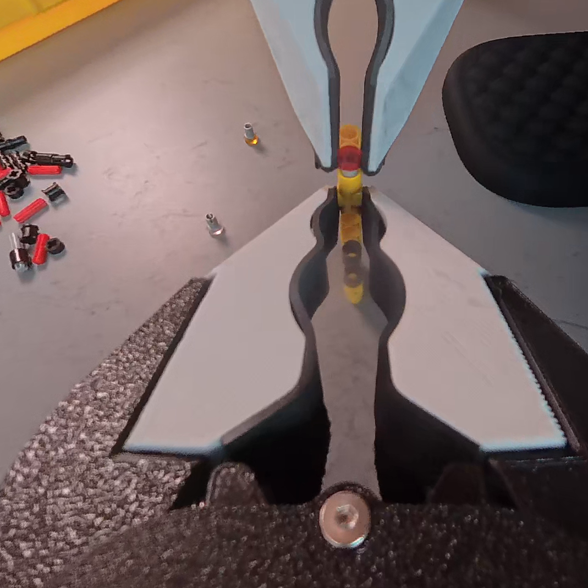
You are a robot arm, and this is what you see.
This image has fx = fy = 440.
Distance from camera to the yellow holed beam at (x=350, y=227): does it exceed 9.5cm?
yes

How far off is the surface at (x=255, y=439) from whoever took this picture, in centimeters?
7.0

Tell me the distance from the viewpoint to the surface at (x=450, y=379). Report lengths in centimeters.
7.3

